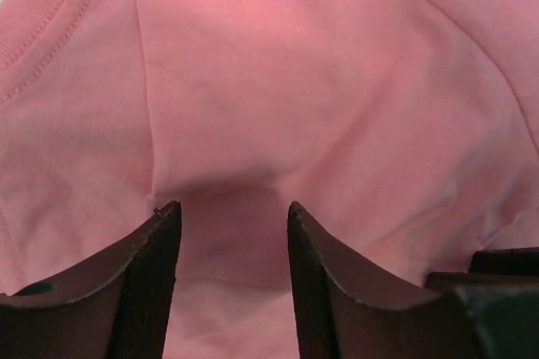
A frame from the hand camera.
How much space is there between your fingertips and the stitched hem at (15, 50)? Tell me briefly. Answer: 96mm.
